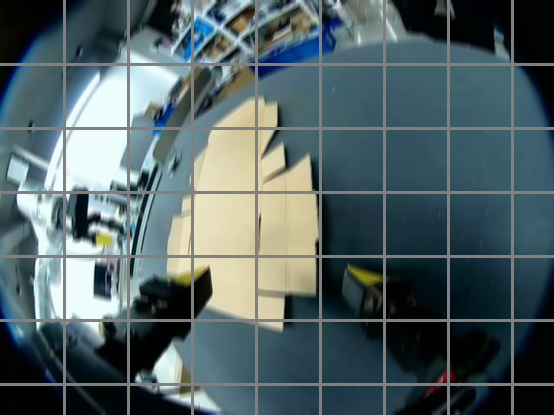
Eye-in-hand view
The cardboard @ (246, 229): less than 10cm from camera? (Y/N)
N
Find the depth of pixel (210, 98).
194.8cm
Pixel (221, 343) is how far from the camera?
20.2cm
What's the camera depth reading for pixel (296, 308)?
15.8cm
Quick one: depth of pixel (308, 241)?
17.2cm
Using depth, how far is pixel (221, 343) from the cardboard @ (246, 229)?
17.6cm
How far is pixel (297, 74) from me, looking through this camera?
28.0cm
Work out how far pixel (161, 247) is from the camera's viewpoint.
44.6cm
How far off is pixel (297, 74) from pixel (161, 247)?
55.3cm
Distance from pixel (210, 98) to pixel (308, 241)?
248.0cm
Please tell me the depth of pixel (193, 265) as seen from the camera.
29.5cm
